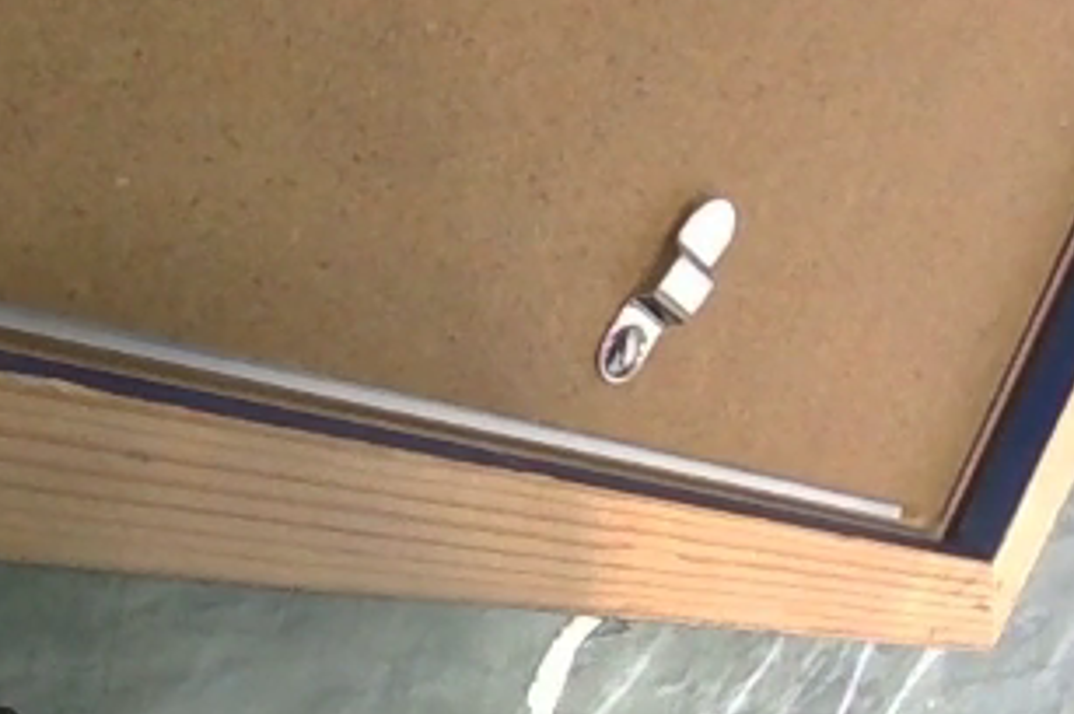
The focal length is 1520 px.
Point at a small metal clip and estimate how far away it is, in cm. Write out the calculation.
Pixel: (676, 292)
Endpoints: (609, 383), (733, 206)
Size in the image = √((733 − 609)² + (383 − 206)²) = 216 px
Real size ≈ 2.4 cm
Distance from the camera = focal length × real size ÷ size in the image = 1520 × 2.4 ÷ 216 = 16.9 cm
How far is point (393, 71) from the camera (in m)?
0.134
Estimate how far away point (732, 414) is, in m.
0.189
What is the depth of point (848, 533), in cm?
20.9
